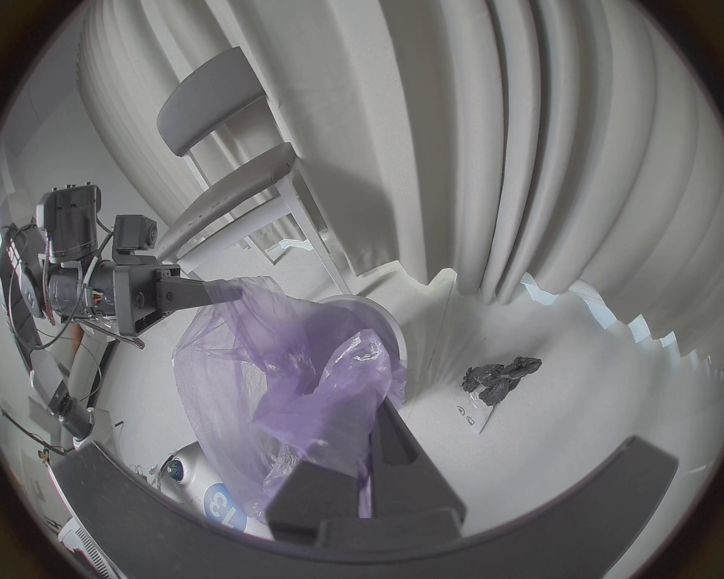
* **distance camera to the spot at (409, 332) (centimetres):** 51.6
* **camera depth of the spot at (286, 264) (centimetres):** 85.2
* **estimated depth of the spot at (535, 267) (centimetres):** 39.8
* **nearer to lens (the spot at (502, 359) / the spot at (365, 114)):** spot at (365, 114)
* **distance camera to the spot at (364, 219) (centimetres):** 50.3
